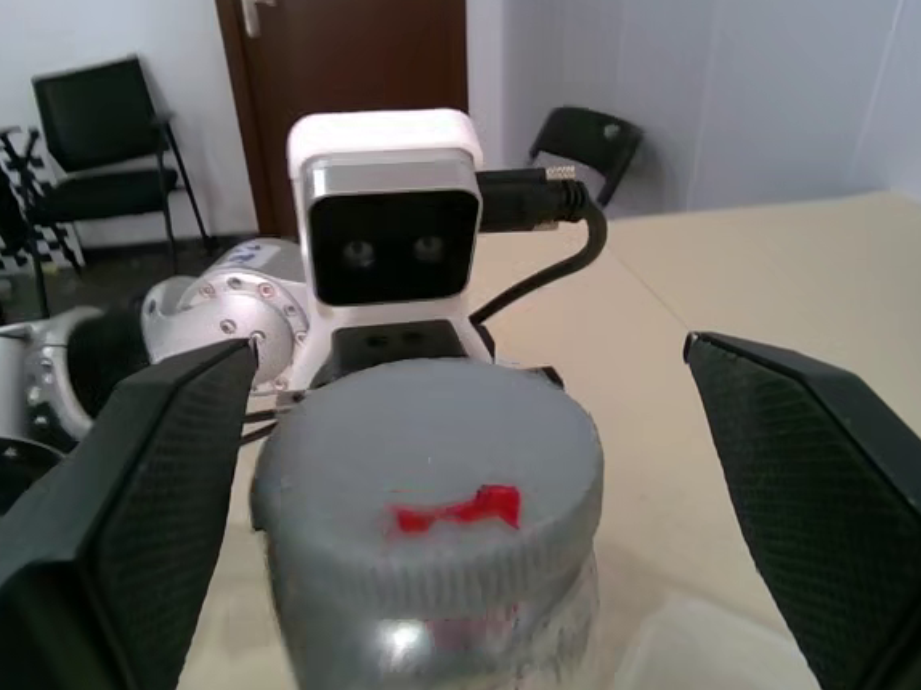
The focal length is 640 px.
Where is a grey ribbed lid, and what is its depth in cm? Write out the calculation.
Location: (419, 434)
Opposite edges: (254, 491), (600, 483)
Span in the image = sqrt((600 - 254)^2 + (491 - 483)^2) = 346 px
Real span ≈ 4.6 cm
Distance = focal length * real span / span in the image = 640 * 4.6 / 346 = 8.5 cm
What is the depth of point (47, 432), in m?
0.25
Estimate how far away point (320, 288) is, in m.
0.16
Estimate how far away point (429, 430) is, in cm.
8.8
